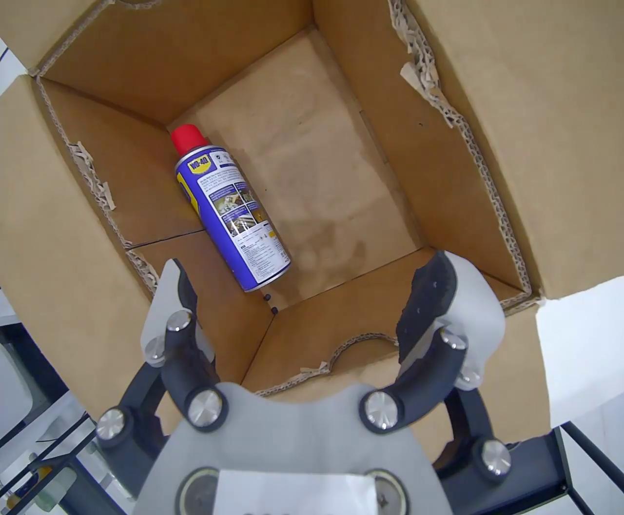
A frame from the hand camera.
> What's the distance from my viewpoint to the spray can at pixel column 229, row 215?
About 23.9 cm.
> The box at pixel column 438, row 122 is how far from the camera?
About 13.3 cm.
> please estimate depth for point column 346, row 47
About 20.2 cm.
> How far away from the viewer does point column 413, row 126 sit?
About 16.5 cm.
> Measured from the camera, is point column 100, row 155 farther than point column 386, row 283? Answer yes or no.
No.
